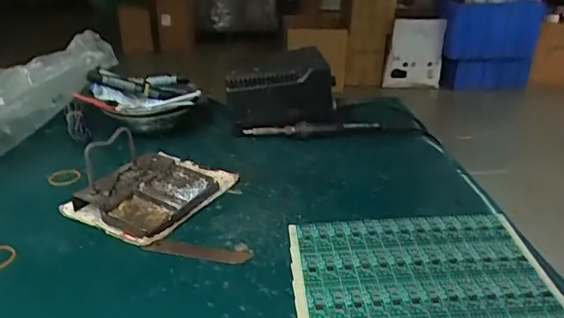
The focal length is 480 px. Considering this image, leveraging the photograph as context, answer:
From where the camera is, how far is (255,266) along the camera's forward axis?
414mm

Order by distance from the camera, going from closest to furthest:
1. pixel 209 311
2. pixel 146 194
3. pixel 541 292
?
pixel 541 292 → pixel 209 311 → pixel 146 194

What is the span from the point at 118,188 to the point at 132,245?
0.244 ft

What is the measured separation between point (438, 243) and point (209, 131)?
393mm

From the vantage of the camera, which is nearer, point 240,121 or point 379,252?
point 379,252

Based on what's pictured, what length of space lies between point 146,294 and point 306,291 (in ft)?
0.495

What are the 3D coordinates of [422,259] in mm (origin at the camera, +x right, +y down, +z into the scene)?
(97, 69, 328)

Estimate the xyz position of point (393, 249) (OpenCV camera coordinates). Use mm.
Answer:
(78, 64, 337)

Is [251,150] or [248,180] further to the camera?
[251,150]

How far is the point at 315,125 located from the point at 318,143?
1.18 inches

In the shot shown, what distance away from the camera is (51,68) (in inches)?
20.67

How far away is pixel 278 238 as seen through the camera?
1.486ft

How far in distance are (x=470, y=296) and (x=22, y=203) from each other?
1.531 ft

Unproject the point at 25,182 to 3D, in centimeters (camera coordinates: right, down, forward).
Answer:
(-30.4, 2.8, 56.5)

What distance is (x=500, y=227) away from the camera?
35.5 centimetres

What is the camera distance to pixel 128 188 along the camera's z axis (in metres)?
0.491

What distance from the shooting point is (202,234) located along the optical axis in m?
0.455

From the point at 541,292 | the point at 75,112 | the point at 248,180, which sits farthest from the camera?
the point at 75,112

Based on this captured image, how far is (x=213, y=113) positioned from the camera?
2.271 ft

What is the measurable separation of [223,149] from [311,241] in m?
0.294

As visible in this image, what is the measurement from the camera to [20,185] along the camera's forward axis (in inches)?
22.18

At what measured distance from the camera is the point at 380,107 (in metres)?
0.668

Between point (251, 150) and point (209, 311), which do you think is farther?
point (251, 150)
